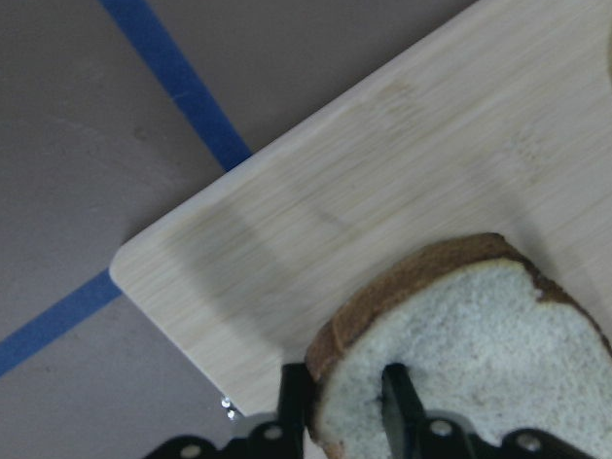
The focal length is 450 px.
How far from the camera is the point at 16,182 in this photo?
0.427 ft

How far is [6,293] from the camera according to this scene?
0.141 m

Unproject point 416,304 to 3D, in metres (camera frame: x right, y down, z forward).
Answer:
(0.032, 0.022, 0.132)

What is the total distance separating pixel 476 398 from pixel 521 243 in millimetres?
53

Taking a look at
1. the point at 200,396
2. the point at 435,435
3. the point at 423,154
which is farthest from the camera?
the point at 200,396

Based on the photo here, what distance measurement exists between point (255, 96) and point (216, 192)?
0.030 m

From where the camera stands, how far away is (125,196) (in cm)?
13.7

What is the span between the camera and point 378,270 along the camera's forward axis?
142 mm

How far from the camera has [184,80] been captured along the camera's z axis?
0.128 m

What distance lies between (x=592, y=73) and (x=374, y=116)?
0.217 ft

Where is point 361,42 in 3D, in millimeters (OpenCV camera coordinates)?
(16, -55, 132)

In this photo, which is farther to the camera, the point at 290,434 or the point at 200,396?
the point at 200,396

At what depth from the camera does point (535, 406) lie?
154 mm

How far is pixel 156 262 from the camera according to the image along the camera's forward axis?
0.131 metres

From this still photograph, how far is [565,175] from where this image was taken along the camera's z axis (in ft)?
0.462

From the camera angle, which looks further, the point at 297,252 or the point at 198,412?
the point at 198,412

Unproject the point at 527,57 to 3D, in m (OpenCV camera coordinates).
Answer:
(0.062, -0.048, 0.126)

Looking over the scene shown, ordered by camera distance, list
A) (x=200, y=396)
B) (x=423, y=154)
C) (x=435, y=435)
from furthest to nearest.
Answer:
(x=200, y=396)
(x=423, y=154)
(x=435, y=435)

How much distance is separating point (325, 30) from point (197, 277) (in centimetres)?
8.1

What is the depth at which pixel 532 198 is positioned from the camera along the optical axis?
142 millimetres

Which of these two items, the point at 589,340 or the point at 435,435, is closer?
the point at 435,435

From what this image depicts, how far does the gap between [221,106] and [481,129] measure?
7.6 centimetres

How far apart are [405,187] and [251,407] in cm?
9.0
